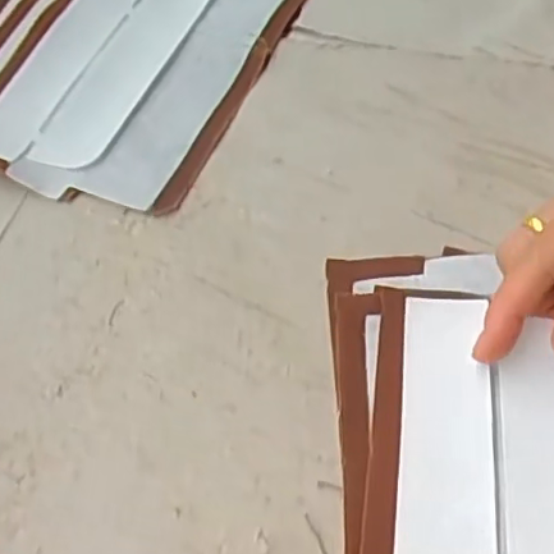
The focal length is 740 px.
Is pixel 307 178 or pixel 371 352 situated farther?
pixel 307 178

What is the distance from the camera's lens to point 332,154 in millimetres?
349

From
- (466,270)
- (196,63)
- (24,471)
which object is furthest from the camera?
(196,63)

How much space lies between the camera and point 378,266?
31.3 cm

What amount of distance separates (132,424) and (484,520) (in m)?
0.131

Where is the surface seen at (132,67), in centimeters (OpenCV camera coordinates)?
(-7.7, -11.2, 38.6)

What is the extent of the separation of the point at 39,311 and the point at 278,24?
0.669 feet

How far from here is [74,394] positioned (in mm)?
291

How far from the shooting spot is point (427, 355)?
27.5 centimetres

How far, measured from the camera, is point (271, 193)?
34.2cm

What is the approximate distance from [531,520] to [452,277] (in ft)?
0.334

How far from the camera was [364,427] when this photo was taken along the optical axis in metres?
0.274

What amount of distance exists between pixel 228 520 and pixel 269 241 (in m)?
0.122

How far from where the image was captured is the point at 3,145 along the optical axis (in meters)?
0.357

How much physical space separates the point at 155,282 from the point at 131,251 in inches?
0.81

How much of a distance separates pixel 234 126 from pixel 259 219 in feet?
0.186

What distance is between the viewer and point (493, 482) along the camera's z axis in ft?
0.820

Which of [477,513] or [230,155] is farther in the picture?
[230,155]

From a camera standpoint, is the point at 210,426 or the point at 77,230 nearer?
the point at 210,426

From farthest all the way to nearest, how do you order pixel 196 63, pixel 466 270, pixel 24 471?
1. pixel 196 63
2. pixel 466 270
3. pixel 24 471

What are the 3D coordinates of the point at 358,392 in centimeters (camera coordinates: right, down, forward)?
(3.1, 4.3, 28.1)

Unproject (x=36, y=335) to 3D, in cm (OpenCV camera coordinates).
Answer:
(-10.1, 2.5, 30.8)

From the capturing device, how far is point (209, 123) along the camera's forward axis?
1.200ft
